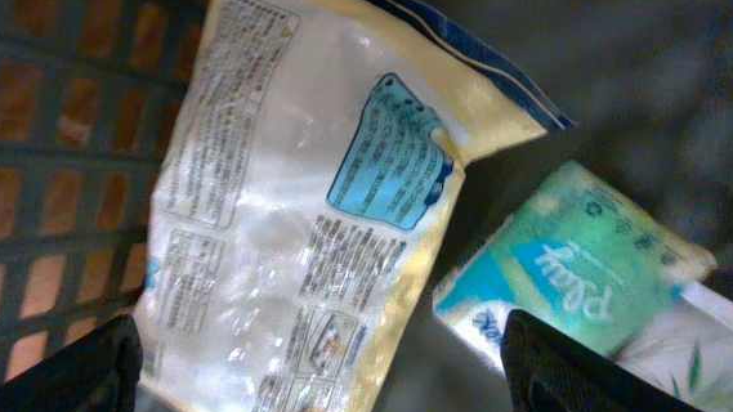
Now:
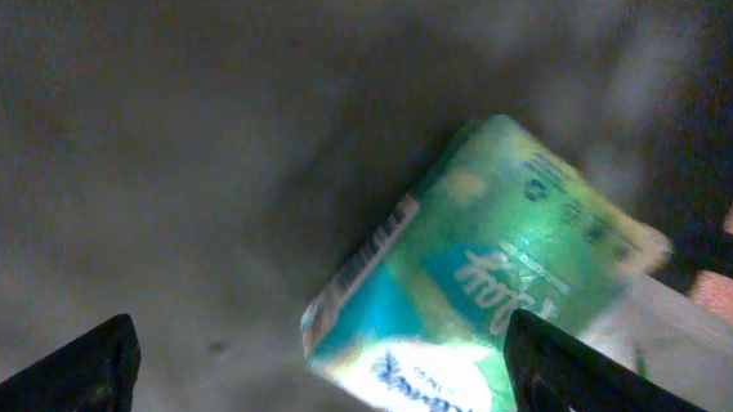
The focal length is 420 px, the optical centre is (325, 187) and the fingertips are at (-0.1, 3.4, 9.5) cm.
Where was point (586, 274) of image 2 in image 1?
[637, 272]
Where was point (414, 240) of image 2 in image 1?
[508, 235]
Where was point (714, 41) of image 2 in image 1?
out of view
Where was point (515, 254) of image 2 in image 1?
[580, 251]
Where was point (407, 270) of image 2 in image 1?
[502, 255]
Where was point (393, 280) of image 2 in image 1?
[493, 261]
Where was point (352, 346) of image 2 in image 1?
[462, 305]
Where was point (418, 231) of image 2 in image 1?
[511, 229]
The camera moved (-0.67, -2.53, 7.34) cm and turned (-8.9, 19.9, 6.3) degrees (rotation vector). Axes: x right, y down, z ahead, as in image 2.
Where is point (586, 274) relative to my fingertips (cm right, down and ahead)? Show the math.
In image 1: (637, 272)
Lens distortion: small
Without the rotation = (637, 272) rotated by (8.9, -19.9, -6.3) degrees = (451, 176)
Parallax in x = 451 − 586 = -135 px
Pixels from centre = 451 − 325 = 126 px
Depth = (focal length × move right − pixels from centre × move ahead) ÷ parallax = (420 × (-0.67) − 126 × 7.34) ÷ (-135) = (-281.4 − 924.84) ÷ (-135) = -1206.24 ÷ (-135) = 8.9 cm
Right of the camera = (x − centre x) × depth ÷ focal length = (586 − 325) × 8.9 ÷ 420 = 5.5 cm
Down from the camera = (y − centre y) × depth ÷ focal length = (274 − 187) × 8.9 ÷ 420 = 1.8 cm
Offset = (right, down, depth) − fingertips = (5.5, 1.8, 8.9) − (-0.1, 3.4, 9.5) = (5.6, -1.6, -0.6) cm
Between the fingers? no
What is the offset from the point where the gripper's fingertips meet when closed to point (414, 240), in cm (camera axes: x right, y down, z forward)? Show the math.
In image 1: (508, 235)
Lens distortion: small
Without the rotation = (508, 235) rotated by (8.9, -19.9, -6.3) degrees = (352, 157)
Parallax in y = 157 − 240 = -83 px
Pixels from centre = 157 − 187 = -30 px
Depth = (focal length × move down − pixels from centre × move ahead) ÷ parallax = (420 × (-2.53) − (-30) × 7.34) ÷ (-83) = (-1062.6 − (-220.2)) ÷ (-83) = -842.4 ÷ (-83) = 10.1 cm
Right of the camera = (x − centre x) × depth ÷ focal length = (414 − 325) × 10.1 ÷ 420 = 2.1 cm
Down from the camera = (y − centre y) × depth ÷ focal length = (240 − 187) × 10.1 ÷ 420 = 1.3 cm
Offset = (right, down, depth) − fingertips = (2.1, 1.3, 10.1) − (-0.1, 3.4, 9.5) = (2.2, -2.1, 0.6) cm
Between the fingers? maybe
